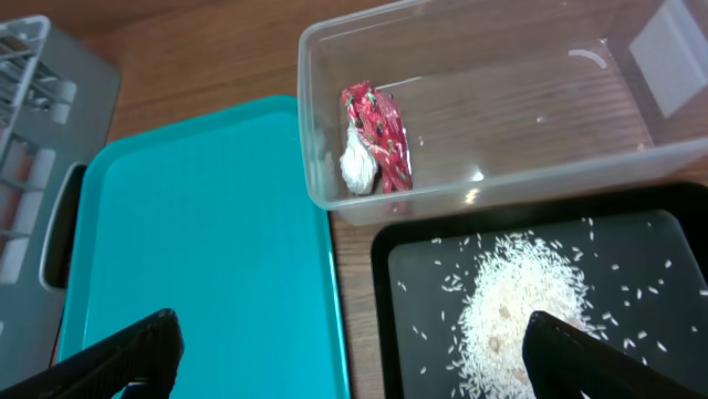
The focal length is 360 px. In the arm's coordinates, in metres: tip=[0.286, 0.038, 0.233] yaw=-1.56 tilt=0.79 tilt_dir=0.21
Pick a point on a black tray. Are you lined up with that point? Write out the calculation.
Black tray: at (669, 206)
Spot straight below the gripper: (405, 326)
Offset right in the picture ≈ 0.223 m
Offset up in the picture ≈ 0.094 m
Picture right, in the arm's axes = (cos(yaw), sin(yaw)) = (cos(-1.56), sin(-1.56)) = (0.011, -1.000)
Picture up, in the arm's axes = (-sin(yaw), cos(yaw)) = (1.000, 0.011)
Move = offset right × picture right + offset up × picture up = 0.223 × (0.011, -1.000) + 0.094 × (1.000, 0.011) = (0.096, -0.222) m
New position = tip + move = (0.286, 0.038) + (0.096, -0.222) = (0.382, -0.184) m
Length of the move = √(0.096² + (-0.222)²) = 0.242 m
Lined up (within 0.02 m)? 0.242 ≥ 0.02, so no
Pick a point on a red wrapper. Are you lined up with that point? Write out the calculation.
Red wrapper: at (372, 106)
Spot straight below the gripper: (405, 326)
Offset right in the picture ≈ -0.022 m
Offset up in the picture ≈ 0.206 m
Picture right, in the arm's axes = (cos(yaw), sin(yaw)) = (cos(-1.56), sin(-1.56)) = (0.011, -1.000)
Picture up, in the arm's axes = (-sin(yaw), cos(yaw)) = (1.000, 0.011)
Move = offset right × picture right + offset up × picture up = -0.022 × (0.011, -1.000) + 0.206 × (1.000, 0.011) = (0.206, 0.024) m
New position = tip + move = (0.286, 0.038) + (0.206, 0.024) = (0.492, 0.062) m
Length of the move = √(0.206² + 0.024²) = 0.207 m
Lined up (within 0.02 m)? 0.207 ≥ 0.02, so no
